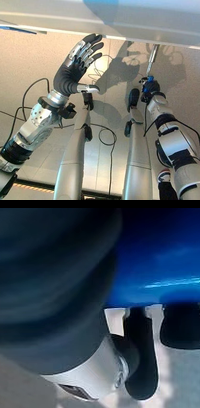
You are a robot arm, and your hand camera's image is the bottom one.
Guess how far the spot at (79, 325) is from the lens. Use millimeters. Tell me briefly.
Maybe 70 millimetres.
the spot at (112, 368) vs the spot at (191, 325), which is further away
Tell me briefly.
The spot at (191, 325) lies farther out.
Is the spot at (179, 344) more than 260 millimetres from where the picture was taken? Yes or no?
No
Which is at less depth: the spot at (91, 268) or the spot at (96, 394)? Tell me briefly.
The nearer one is the spot at (91, 268).
How far do you reckon the spot at (46, 366) is from the spot at (96, 394) in millimeters? Tell me briefly.
About 31 millimetres apart.
How far into the scene is the spot at (46, 366), counting from the camera in millimeters? Tell me briefly.
Approximately 82 millimetres.
